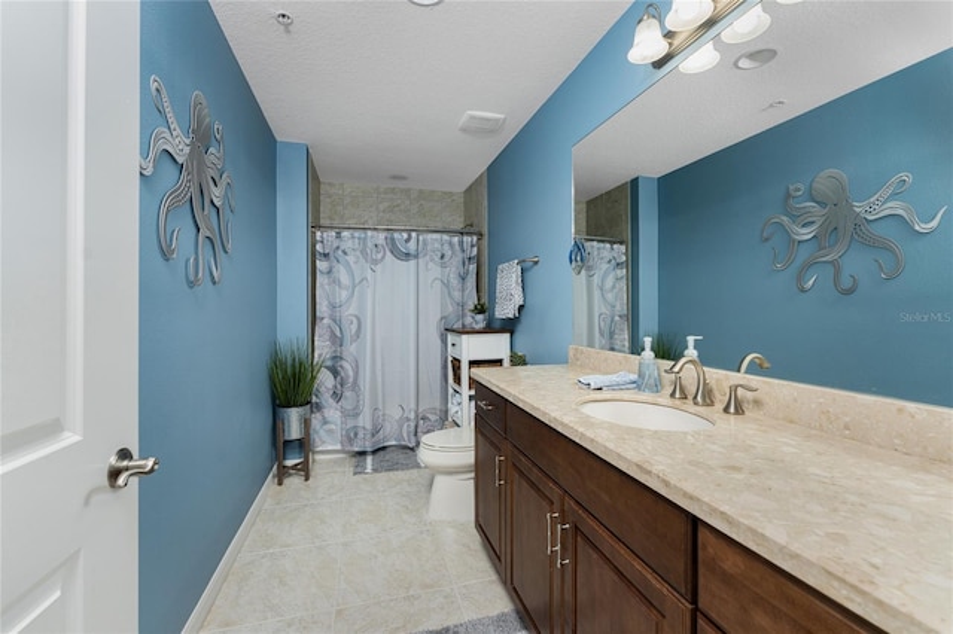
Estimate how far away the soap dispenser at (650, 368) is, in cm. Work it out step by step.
Opposite edges: (649, 336), (649, 393)
Physical span ≈ 20.1 cm
Span in the image = 393 - 336 = 57 px
Focal length ≈ 400 px
Depth = focal length × physical span / span in the image = 400 × 20.1 / 57 = 141.1 cm
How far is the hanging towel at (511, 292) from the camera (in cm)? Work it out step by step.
Opposite edges: (511, 260), (508, 319)
Physical span ≈ 40.2 cm
Span in the image = √((511 - 508)² + (319 - 260)²) = 59 px
Depth = focal length × physical span / span in the image = 400 × 40.2 / 59 = 272.5 cm
